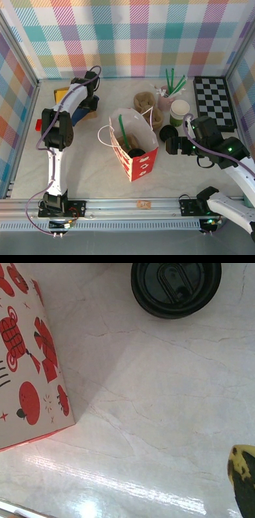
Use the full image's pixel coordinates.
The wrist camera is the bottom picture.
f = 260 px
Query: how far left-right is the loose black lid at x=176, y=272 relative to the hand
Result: right: 3.3 inches
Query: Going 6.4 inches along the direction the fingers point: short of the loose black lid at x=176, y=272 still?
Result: yes
